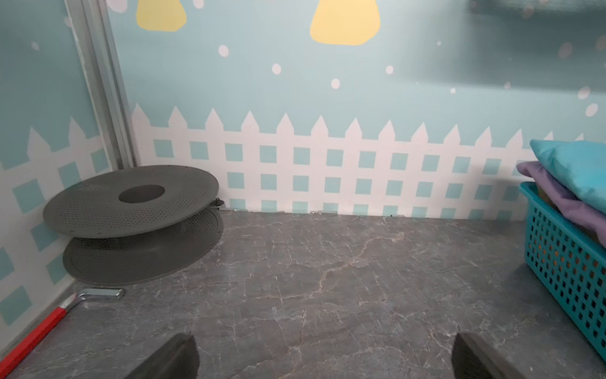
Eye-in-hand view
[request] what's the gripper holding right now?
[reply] nothing
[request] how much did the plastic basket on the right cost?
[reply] can't tell from a photo
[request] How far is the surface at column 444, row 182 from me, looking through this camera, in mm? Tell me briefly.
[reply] Roughly 511 mm.
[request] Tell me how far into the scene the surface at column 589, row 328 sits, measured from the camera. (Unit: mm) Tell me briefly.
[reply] It's roughly 263 mm from the lens.
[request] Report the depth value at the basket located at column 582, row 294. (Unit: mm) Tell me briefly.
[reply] Somewhere near 269 mm.
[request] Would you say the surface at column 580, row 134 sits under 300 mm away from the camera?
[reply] No.
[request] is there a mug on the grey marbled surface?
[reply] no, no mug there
